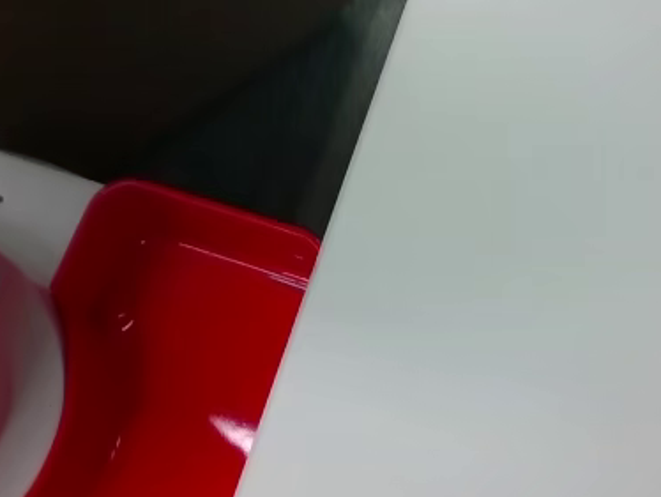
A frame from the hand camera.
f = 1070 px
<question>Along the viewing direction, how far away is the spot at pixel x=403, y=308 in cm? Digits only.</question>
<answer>23</answer>
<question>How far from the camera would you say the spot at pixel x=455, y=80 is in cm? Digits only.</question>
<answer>25</answer>
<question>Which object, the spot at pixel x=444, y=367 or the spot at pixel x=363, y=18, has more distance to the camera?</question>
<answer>spot at pixel x=363, y=18</answer>
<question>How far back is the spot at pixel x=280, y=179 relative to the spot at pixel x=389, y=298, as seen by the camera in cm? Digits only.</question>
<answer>88</answer>
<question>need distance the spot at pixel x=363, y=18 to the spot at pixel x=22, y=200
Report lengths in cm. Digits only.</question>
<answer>52</answer>
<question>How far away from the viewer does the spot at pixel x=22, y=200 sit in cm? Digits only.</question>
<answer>74</answer>
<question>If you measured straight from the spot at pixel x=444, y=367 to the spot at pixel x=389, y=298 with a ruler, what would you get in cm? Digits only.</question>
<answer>2</answer>
